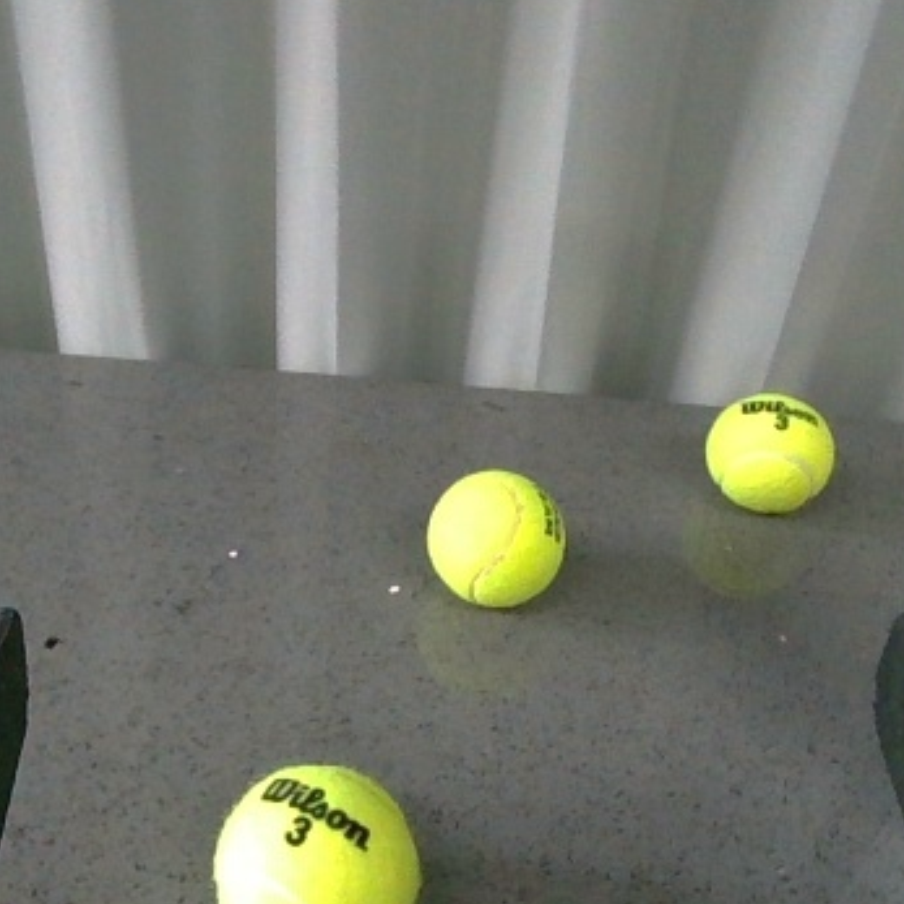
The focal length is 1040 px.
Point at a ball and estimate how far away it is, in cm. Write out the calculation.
Position in the image: (316, 871)
Opposite edges: (214, 874), (423, 874)
Apparent size = 423 - 214 = 209 px
Physical size ~ 6.9 cm
Depth = focal length * physical size / apparent size = 1040 * 6.9 / 209 = 34.3 cm
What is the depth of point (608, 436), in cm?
67.2
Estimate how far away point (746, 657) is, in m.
0.496
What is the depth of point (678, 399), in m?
0.719
